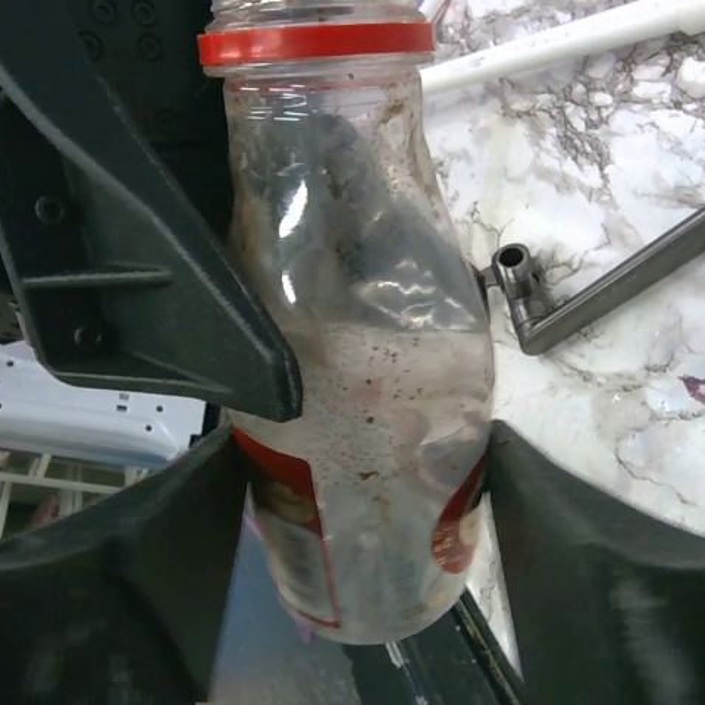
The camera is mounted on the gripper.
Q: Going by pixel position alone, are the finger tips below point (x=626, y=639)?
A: no
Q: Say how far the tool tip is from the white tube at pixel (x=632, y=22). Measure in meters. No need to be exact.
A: 0.38m
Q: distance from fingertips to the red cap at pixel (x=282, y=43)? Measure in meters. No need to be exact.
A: 0.09m
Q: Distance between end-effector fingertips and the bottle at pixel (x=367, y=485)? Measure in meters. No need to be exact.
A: 0.04m
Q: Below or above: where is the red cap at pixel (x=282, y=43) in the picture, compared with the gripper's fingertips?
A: above
